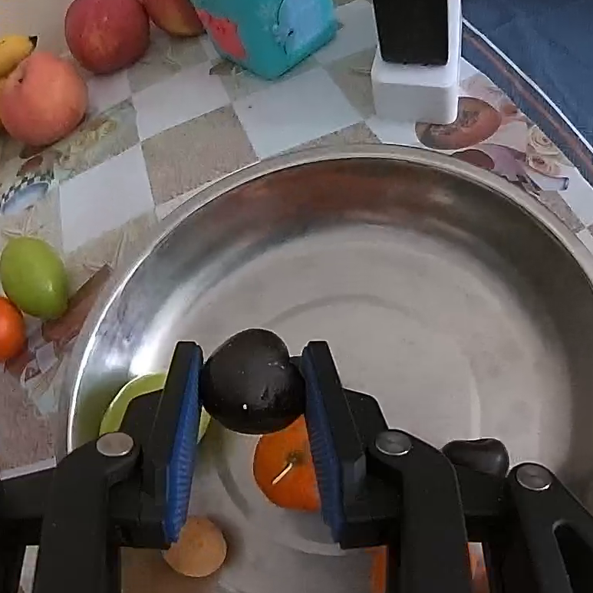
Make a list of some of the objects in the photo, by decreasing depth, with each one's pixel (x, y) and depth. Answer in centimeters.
- green fruit: [113, 417]; 18.3 cm
- brown round fruit: [200, 549]; 15.2 cm

